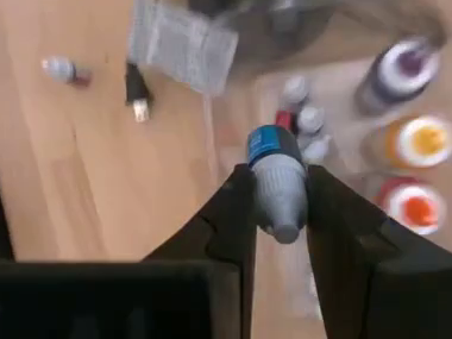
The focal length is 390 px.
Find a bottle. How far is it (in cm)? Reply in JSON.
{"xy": [402, 73], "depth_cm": 21.2}
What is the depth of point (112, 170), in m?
0.349
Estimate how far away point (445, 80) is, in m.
0.302
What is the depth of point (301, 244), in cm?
31.1
